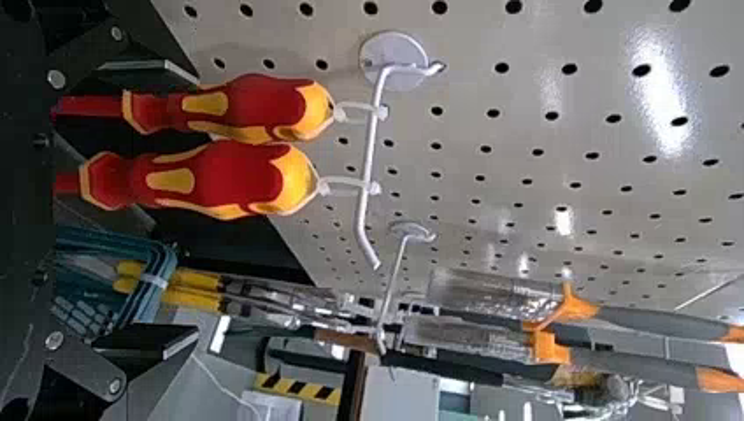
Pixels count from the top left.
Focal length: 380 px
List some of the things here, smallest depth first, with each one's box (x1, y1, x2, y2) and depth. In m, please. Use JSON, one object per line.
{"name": "orange gray handled tool", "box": [53, 74, 333, 144], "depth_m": 0.163}
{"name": "white metal hook", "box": [354, 61, 446, 270], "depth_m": 0.164}
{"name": "orange gray handled tool", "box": [404, 316, 744, 393], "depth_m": 0.260}
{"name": "orange gray handled tool", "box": [426, 268, 744, 342], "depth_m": 0.269}
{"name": "yellow handled tool", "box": [112, 277, 223, 314], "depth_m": 0.305}
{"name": "yellow handled tool", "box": [118, 261, 223, 291], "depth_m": 0.312}
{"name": "white metal hook", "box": [374, 221, 437, 356], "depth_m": 0.323}

